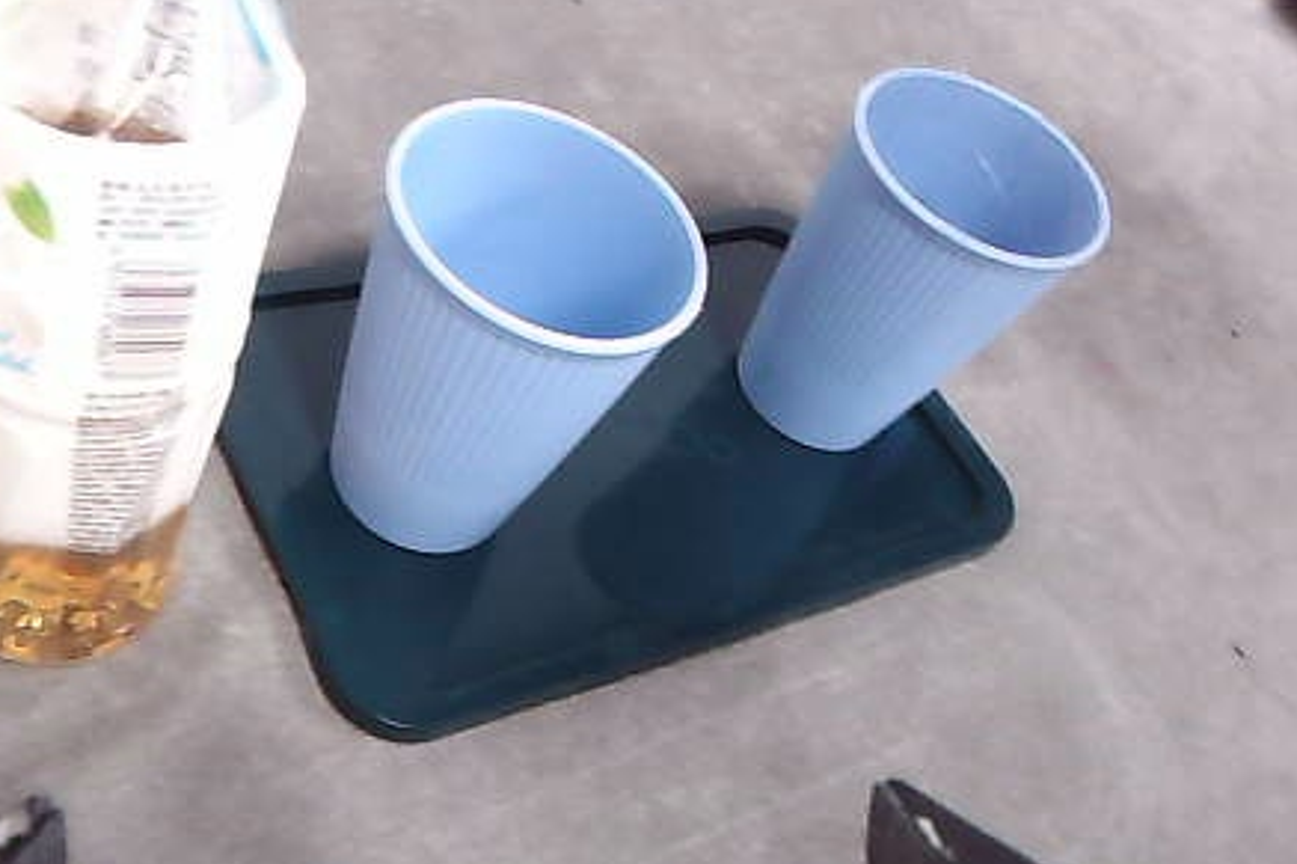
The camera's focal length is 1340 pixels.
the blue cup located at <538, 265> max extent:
11.7 centimetres
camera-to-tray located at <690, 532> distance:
42.3 centimetres
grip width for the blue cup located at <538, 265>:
7.2 centimetres
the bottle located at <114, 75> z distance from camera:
21.2 centimetres
